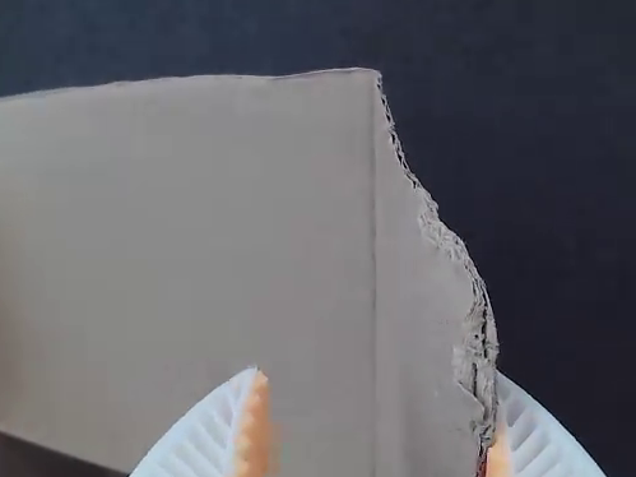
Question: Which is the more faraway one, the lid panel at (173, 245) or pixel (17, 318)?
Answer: Pixel (17, 318).

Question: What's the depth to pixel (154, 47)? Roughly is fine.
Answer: 16 inches.

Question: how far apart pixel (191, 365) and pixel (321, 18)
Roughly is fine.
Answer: 9 inches.

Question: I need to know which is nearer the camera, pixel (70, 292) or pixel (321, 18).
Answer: Pixel (70, 292).

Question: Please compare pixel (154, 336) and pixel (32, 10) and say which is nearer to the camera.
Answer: Pixel (154, 336).

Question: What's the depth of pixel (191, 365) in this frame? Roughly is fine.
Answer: 8 inches.

